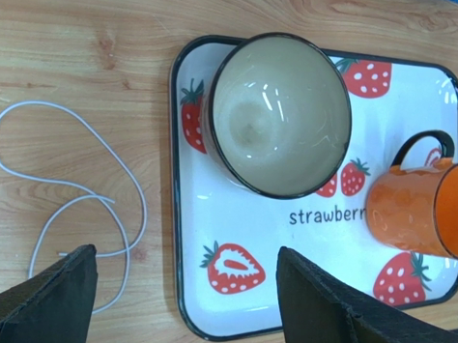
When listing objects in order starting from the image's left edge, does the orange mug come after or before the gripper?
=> after
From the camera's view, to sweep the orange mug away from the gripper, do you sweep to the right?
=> yes
